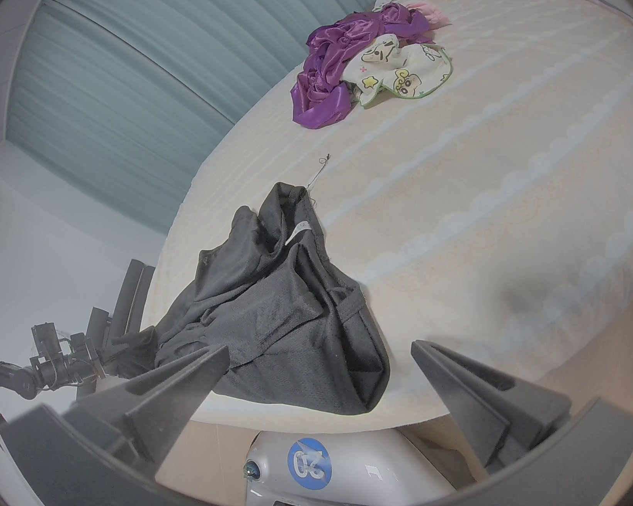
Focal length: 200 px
How do the point at 239,248 and the point at 174,200 compare, which is closer to the camera?
The point at 239,248.
How far away from the viewer does the point at 161,296 sit (meters)?
0.517 metres.
Quick one: depth of the point at 168,116 (meters)?
1.156 metres.
quick check: the point at 464,306 or the point at 368,251 closer to cam?
The point at 464,306.
